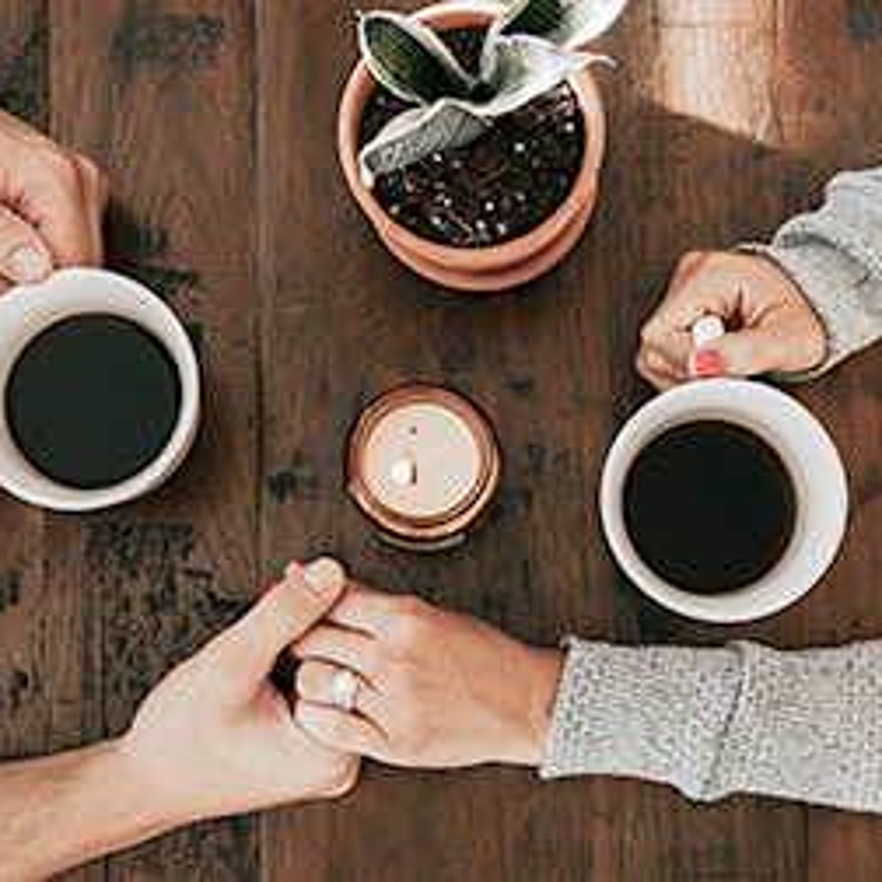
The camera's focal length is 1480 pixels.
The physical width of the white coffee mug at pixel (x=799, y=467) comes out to 89 millimeters.
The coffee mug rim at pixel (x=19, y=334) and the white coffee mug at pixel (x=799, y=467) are 304 millimeters apart.
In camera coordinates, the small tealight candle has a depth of 587 millimeters.
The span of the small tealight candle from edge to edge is 60 millimeters.
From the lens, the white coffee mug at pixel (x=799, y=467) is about 555 millimeters away.
